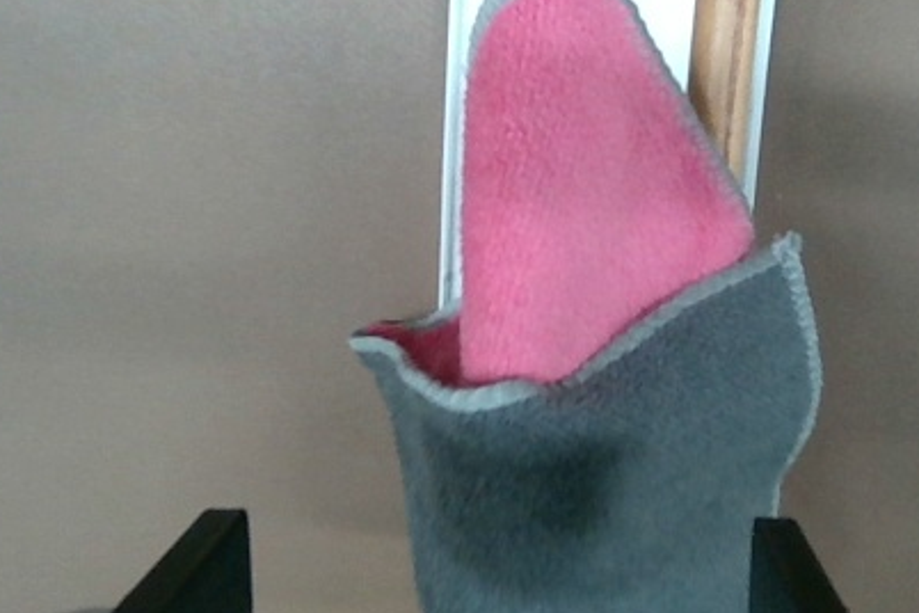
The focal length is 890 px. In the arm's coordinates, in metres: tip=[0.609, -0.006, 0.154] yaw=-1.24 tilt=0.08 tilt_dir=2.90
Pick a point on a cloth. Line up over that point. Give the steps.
Cloth: at (597, 545)
Going straight down, the gripper lands at: (515, 506)
Error right in the image ~ 0.018 m
Error up in the image ~ -0.013 m
Image right, in the arm's axes = (cos(yaw), sin(yaw)) = (cos(-1.24), sin(-1.24)) = (0.325, -0.946)
Image up, in the arm's axes = (-sin(yaw), cos(yaw)) = (0.946, 0.325)
Move = error right * image right + error up * image up = 0.018 * (0.325, -0.946) + (-0.013) * (0.946, 0.325) = (-0.006, -0.021) m
Goal = tip + move = (0.609, -0.006) + (-0.006, -0.021) = (0.603, -0.027) m
Distance to move = sqrt((-0.006)**2 + (-0.021)**2) = 0.022 m
Already lined up (within 0.02 m)? 0.022 >= 0.02, so no
